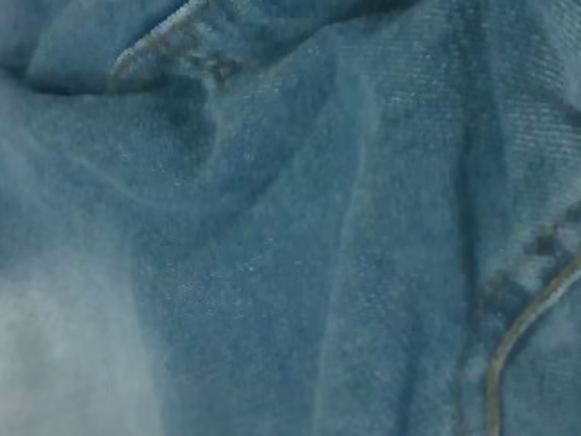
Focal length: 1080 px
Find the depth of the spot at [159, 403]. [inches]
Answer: 12.9 in
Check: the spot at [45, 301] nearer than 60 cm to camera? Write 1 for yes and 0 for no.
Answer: 1
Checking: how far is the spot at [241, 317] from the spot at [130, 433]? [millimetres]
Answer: 74 mm
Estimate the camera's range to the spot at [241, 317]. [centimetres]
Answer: 29.1 cm
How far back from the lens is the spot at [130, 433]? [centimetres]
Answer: 34.1 cm
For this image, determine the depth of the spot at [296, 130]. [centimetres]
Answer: 25.3 cm
